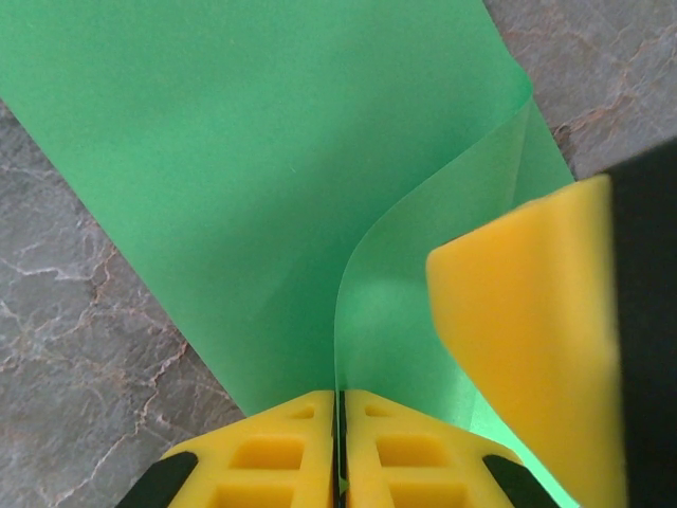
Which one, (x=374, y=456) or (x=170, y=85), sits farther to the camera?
(x=170, y=85)

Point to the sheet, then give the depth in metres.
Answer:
[244, 191], 0.087 metres

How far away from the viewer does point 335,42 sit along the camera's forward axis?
0.09 m

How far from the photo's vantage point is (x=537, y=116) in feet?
0.32

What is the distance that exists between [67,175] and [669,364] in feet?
0.32

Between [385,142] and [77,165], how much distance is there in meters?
0.06

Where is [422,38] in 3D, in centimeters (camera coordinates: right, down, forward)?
(2.0, -4.8, 9.1)

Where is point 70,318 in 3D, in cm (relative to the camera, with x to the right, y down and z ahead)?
(-5.3, 1.3, 8.3)

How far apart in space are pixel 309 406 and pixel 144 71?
0.07 m

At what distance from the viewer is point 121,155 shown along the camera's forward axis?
8.2 cm

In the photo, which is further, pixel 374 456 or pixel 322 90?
pixel 322 90

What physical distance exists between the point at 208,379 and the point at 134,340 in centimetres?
1.7

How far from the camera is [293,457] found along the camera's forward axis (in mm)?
71

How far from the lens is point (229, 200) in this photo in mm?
86

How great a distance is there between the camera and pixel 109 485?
0.09 meters

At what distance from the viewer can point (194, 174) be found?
0.09 m

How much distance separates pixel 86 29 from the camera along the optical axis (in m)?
0.08
